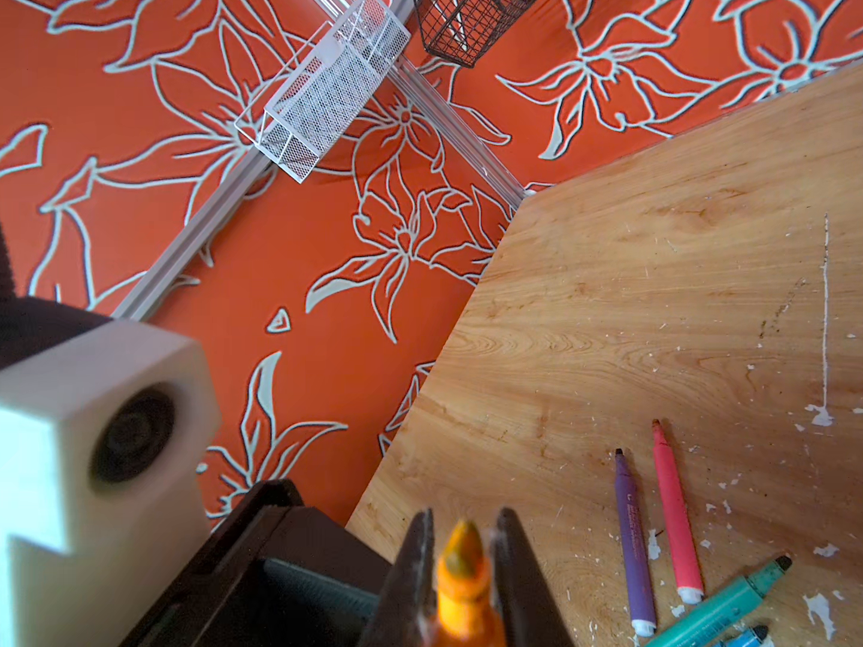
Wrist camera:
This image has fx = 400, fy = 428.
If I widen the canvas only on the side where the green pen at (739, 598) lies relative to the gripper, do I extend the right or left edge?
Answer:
Right
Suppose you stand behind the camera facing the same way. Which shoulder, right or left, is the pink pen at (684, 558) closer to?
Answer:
Right
